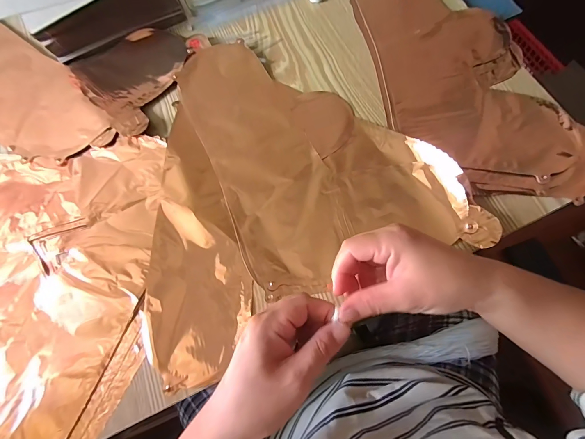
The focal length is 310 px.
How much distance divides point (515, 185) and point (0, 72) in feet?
2.467

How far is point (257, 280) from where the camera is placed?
0.355 m

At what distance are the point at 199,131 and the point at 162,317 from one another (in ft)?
0.781

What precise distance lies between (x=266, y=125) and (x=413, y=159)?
19.9cm

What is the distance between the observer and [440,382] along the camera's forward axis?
37.6 cm

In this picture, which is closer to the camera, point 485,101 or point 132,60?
point 485,101

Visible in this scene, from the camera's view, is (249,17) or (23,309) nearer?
(23,309)

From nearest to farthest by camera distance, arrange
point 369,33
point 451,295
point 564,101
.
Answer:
point 451,295, point 369,33, point 564,101

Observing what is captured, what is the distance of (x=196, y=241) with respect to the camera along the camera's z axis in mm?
372

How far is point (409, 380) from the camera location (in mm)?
395

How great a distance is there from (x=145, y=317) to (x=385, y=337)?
0.374m

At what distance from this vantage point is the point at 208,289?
0.359 metres

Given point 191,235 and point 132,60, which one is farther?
point 132,60

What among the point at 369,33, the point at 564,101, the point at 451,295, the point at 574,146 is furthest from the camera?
the point at 564,101

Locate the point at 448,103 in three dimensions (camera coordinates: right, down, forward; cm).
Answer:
(21.3, -15.8, 39.8)

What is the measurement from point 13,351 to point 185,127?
1.038ft

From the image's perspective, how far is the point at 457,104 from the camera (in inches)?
15.60

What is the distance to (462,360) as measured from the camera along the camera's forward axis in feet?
1.520

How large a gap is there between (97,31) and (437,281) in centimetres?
57.0

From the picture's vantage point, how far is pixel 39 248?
1.309ft

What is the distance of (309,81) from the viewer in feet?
1.419

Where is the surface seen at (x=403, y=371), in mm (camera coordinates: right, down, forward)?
(149, 201, 412)

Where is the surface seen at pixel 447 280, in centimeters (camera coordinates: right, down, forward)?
(11.4, 4.4, 22.2)
